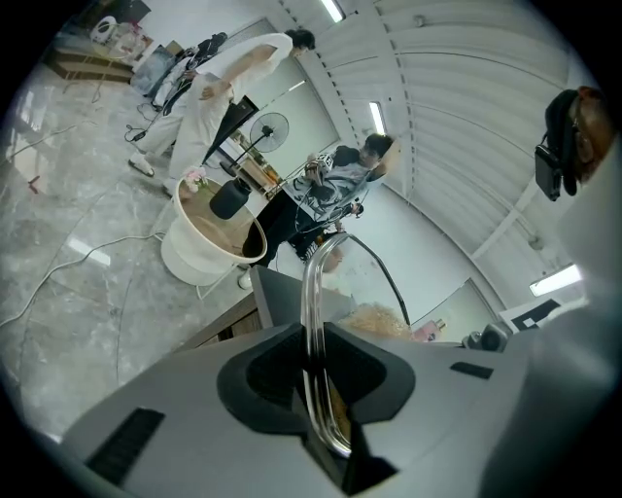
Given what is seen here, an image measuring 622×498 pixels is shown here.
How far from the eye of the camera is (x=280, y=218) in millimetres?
985

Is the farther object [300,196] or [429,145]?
[429,145]

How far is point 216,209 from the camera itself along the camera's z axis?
61.5 centimetres

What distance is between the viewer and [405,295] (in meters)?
2.408

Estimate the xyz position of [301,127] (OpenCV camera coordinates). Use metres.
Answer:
(-0.214, -3.049, 3.009)

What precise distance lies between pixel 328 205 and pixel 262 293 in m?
0.956

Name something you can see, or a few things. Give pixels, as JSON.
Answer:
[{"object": "glass lid", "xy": [309, 276]}]

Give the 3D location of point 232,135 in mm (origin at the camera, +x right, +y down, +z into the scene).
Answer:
(-1763, -2617, 2594)

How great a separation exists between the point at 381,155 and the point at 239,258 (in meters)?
1.081

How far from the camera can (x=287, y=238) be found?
1.071 meters

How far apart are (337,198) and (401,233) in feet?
8.309

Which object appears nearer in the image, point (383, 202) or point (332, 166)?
point (332, 166)

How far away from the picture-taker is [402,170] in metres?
2.397

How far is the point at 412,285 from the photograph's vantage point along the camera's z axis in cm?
240.5

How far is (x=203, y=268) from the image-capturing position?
673mm

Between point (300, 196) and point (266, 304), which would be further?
point (300, 196)

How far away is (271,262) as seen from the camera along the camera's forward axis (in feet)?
6.091

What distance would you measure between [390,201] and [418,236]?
1.107 m
